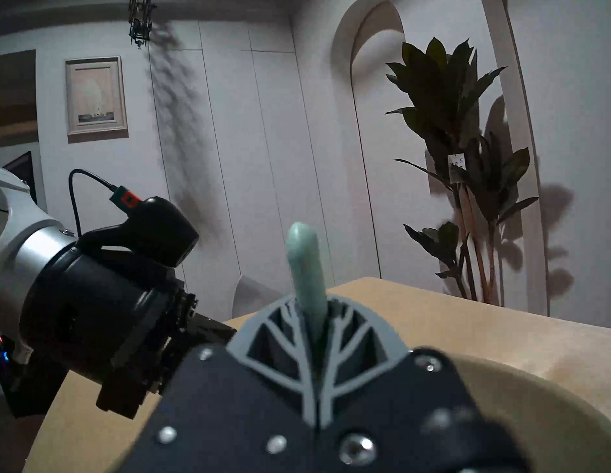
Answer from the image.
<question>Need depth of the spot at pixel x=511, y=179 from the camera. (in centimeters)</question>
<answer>117.0 centimeters or so.</answer>
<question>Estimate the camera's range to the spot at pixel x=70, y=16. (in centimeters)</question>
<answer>Somewhere near 179.3 centimeters.</answer>
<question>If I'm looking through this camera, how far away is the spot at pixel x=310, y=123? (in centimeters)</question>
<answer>Roughly 259.6 centimeters from the viewpoint.</answer>
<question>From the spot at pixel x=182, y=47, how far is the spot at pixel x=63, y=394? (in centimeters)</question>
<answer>approx 247.2 centimeters</answer>
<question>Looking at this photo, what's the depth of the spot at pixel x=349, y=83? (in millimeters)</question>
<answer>The camera is 2306 millimeters from the spot at pixel x=349, y=83.</answer>
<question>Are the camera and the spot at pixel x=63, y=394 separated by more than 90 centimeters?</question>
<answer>nope</answer>
